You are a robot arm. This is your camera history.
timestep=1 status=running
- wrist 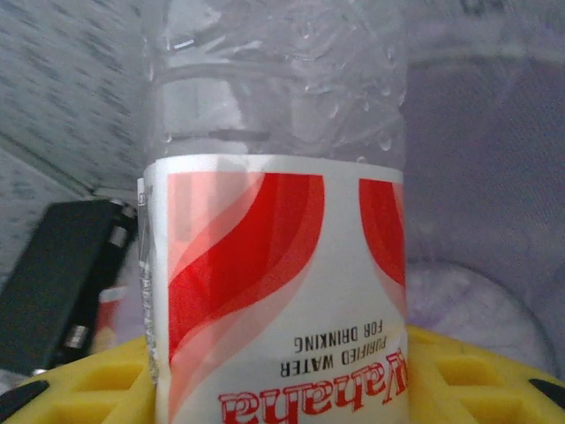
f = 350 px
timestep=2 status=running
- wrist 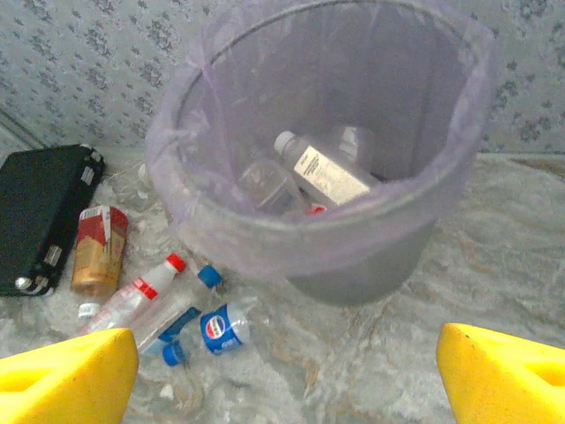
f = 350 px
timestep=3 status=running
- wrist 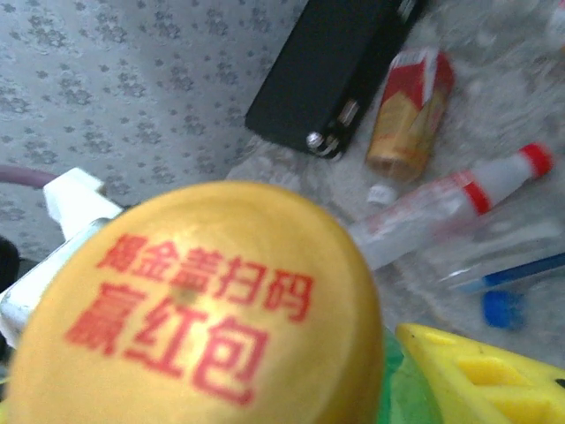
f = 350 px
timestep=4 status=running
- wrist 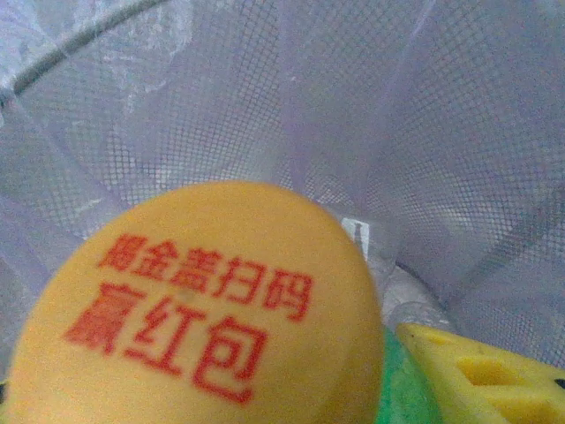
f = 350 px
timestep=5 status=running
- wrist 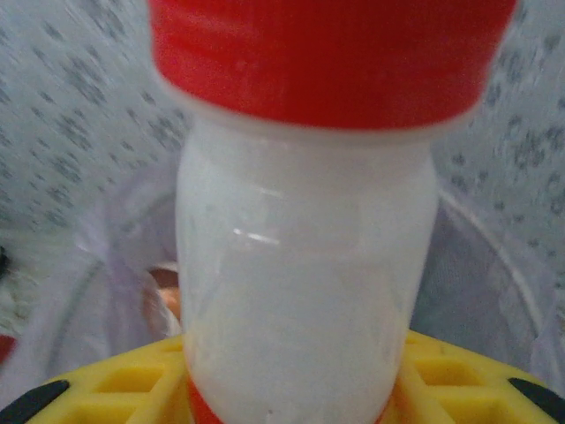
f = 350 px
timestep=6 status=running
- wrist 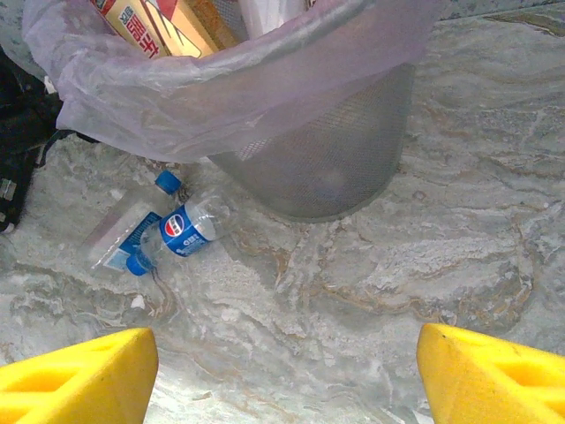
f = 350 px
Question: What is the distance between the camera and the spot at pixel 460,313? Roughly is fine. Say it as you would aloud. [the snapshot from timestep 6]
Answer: thirteen inches

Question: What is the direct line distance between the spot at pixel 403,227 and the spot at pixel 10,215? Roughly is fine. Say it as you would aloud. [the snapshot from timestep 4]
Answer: nine inches

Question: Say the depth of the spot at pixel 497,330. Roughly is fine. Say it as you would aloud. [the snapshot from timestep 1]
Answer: fourteen inches

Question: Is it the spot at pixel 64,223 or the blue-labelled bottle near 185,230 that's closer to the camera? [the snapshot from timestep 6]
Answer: the blue-labelled bottle near 185,230

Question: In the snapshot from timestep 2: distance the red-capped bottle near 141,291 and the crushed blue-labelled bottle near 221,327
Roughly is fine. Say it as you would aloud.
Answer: six inches

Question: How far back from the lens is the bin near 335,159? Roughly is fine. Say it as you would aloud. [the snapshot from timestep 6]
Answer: eleven inches

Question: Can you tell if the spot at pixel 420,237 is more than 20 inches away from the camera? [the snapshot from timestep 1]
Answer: no

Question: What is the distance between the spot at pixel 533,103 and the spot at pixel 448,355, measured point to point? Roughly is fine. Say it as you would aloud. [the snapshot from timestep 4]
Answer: four inches

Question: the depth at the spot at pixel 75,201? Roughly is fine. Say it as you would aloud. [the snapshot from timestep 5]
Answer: twenty inches

